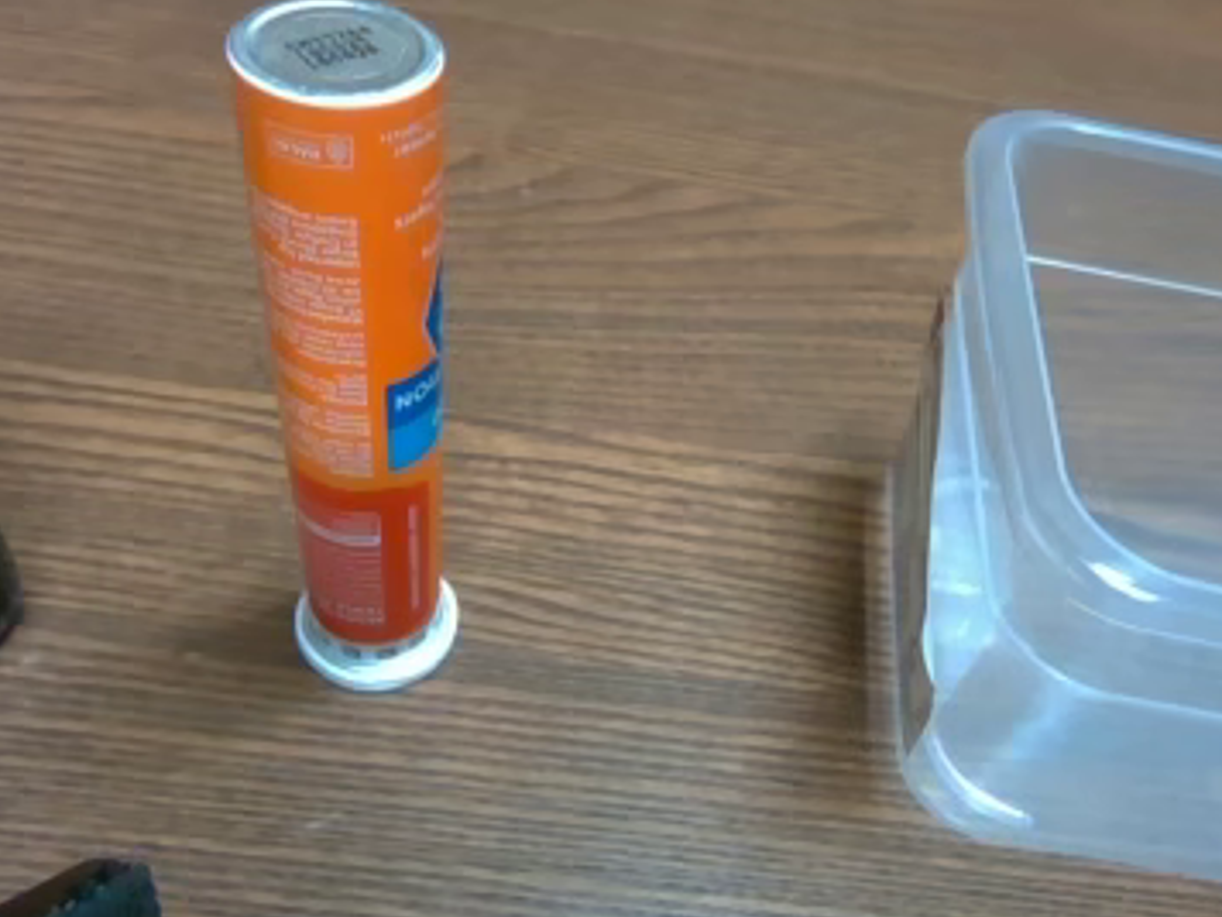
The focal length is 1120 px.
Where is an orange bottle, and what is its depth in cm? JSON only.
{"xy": [334, 60], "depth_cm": 14.1}
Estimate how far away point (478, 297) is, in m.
0.32
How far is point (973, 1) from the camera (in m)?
0.50
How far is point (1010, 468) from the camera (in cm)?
16.7
